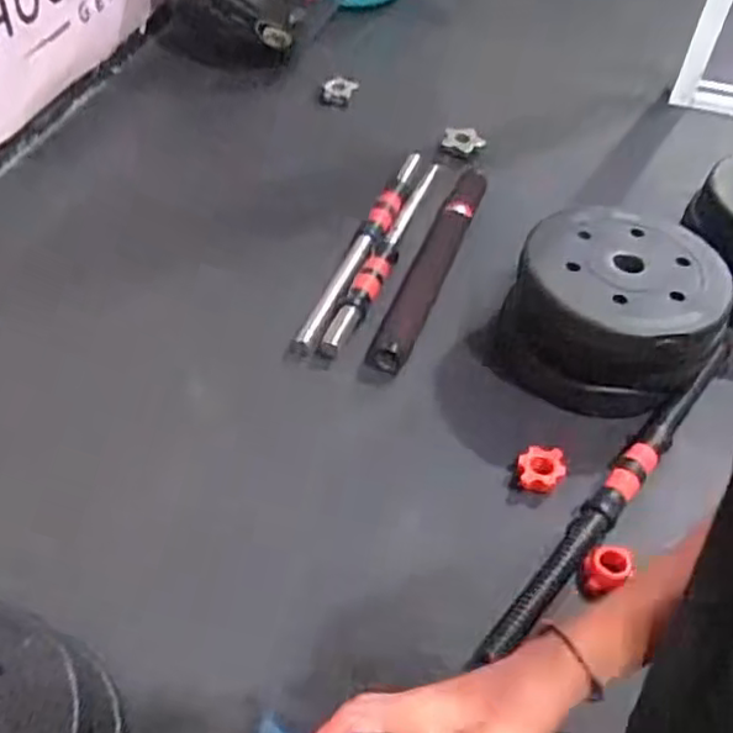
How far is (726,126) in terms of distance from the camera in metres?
1.301

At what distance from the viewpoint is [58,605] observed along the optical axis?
73.8 centimetres

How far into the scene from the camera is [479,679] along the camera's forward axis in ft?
1.494

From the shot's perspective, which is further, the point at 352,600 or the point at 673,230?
the point at 673,230

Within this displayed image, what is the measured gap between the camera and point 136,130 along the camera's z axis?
1368 mm

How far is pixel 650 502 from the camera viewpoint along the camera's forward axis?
2.470ft

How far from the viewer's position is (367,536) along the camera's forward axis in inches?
30.67

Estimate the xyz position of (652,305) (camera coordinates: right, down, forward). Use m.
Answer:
(0.286, -0.061, 0.789)

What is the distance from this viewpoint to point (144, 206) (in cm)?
139.5

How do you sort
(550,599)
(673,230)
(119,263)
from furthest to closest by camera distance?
(119,263), (673,230), (550,599)

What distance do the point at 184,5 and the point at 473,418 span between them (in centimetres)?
86.7

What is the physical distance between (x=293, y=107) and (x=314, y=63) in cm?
16.4

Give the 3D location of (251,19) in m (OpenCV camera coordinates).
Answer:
(-0.185, -0.555, 1.266)

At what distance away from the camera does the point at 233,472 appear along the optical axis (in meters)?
0.765

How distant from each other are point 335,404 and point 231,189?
0.656 m

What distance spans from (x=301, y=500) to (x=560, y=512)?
253mm

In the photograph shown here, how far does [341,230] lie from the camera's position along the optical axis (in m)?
1.451

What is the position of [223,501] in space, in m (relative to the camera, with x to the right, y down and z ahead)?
(-0.140, 0.133, 0.769)

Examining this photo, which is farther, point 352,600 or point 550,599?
point 352,600

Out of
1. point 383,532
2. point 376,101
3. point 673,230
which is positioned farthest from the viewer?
point 376,101

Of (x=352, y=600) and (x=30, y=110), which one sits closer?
(x=352, y=600)

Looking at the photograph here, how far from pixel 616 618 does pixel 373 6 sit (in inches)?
54.26

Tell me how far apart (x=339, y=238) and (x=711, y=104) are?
67.8 cm
